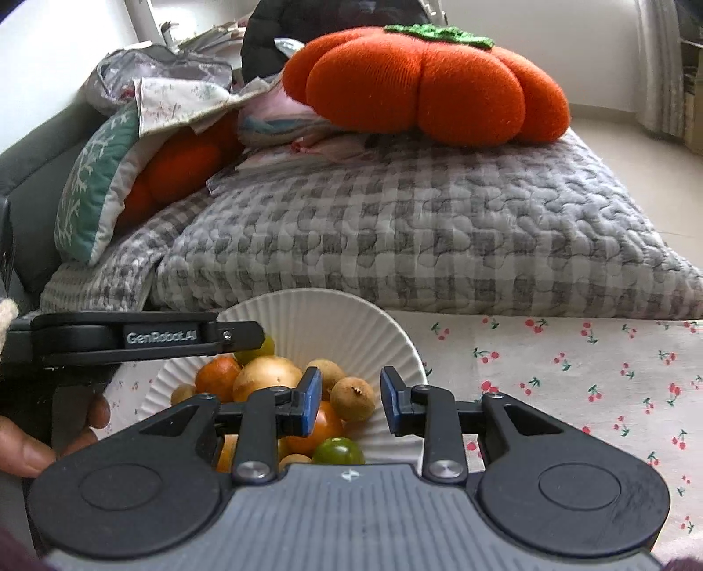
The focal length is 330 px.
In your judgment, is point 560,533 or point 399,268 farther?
point 399,268

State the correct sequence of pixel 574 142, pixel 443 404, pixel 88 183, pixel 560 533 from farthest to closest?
pixel 88 183
pixel 574 142
pixel 443 404
pixel 560 533

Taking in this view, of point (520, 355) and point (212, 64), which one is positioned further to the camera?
point (212, 64)

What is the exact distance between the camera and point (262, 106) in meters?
0.454

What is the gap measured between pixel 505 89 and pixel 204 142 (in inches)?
17.72

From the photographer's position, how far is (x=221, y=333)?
0.476 feet

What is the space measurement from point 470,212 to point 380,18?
760mm

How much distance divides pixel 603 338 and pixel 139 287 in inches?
17.93

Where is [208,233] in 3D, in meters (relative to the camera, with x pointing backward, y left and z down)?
(-0.325, 0.153, -0.070)

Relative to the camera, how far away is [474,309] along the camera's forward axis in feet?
0.766

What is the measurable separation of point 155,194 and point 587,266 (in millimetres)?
584

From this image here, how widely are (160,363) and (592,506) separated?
35.8 centimetres

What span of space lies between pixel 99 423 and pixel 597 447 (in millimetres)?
188

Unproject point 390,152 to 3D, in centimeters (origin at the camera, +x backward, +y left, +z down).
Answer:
(-33.4, -4.5, -16.1)

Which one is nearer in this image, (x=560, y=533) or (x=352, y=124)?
(x=560, y=533)

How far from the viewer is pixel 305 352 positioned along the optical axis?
0.230 m

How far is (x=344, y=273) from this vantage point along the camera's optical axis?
0.261 metres

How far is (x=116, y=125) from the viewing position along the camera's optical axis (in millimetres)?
368

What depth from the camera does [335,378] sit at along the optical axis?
0.620ft

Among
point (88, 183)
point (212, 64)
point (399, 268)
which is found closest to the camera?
point (399, 268)

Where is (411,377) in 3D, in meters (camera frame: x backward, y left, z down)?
(-0.170, -0.033, 0.042)

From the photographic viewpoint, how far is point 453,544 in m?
0.038

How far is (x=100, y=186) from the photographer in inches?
13.95
